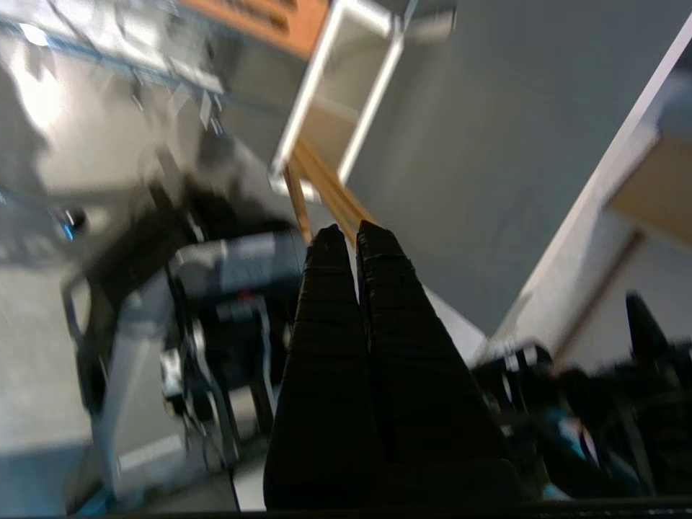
> How much distance separates the camera from the surface at 0,279? Round it. Reply in plain English.
83 centimetres, roughly.
> Tell me how far into the scene the surface at 138,94 sits, measured from the camera. Round it. Reply in plain English.
Close to 83 centimetres.
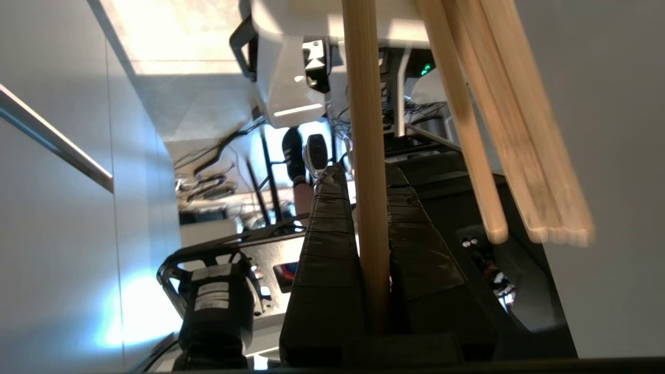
> How much distance separates the camera from the surface at 30,325? Round it. Reply in plain English.
34 centimetres, roughly.
> Tell me how far into the scene the surface at 92,332 sits, measured from the camera. Round it. Reply in plain English.
Close to 47 centimetres.
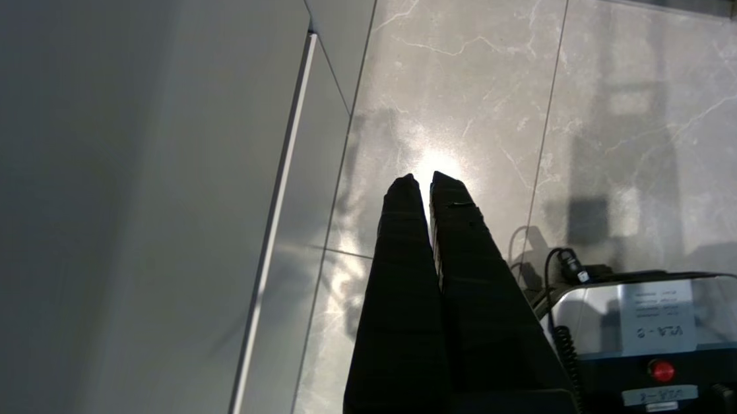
> How much distance separates the camera from the surface at 614,163? Round it. Reply in plain English.
81 centimetres, roughly.
> Tell me how far into the scene the surface at 733,409 sits, measured from the camera. Round it. Reply in plain English.
Close to 55 centimetres.
